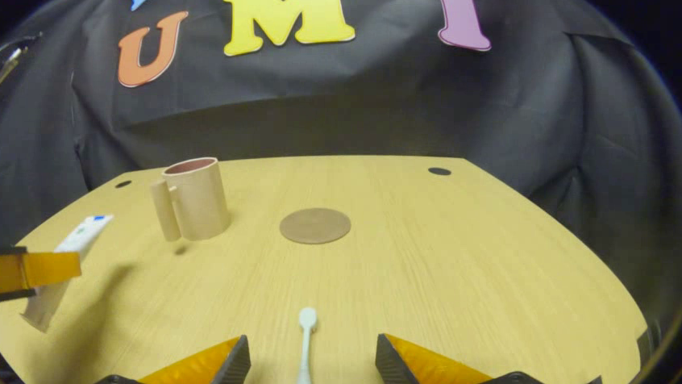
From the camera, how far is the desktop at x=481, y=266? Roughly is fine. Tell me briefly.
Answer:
The estimated depth of the desktop at x=481, y=266 from the camera is 22 cm.
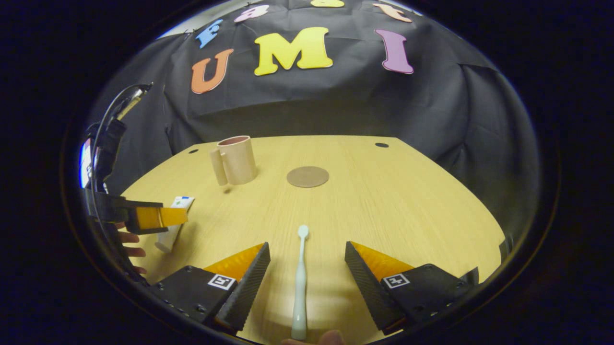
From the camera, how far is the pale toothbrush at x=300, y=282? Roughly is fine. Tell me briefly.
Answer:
The estimated depth of the pale toothbrush at x=300, y=282 from the camera is 11 cm.
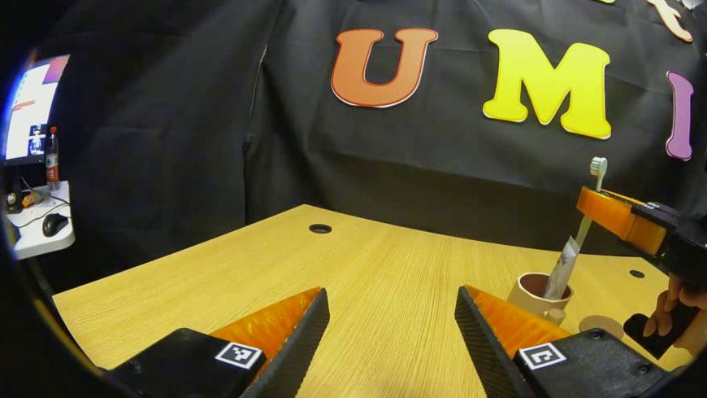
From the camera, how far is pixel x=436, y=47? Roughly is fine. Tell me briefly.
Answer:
The estimated depth of pixel x=436, y=47 from the camera is 55 cm.
